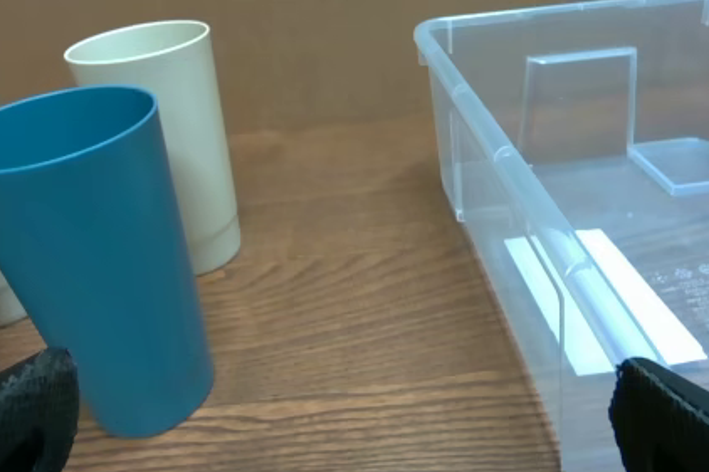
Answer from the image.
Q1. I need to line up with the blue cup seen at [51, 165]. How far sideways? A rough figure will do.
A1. Left by 109 mm

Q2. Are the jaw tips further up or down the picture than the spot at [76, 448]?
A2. Up

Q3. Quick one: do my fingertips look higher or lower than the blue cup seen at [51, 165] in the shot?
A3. Lower

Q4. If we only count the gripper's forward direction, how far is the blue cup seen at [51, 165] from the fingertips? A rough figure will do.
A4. 111 mm

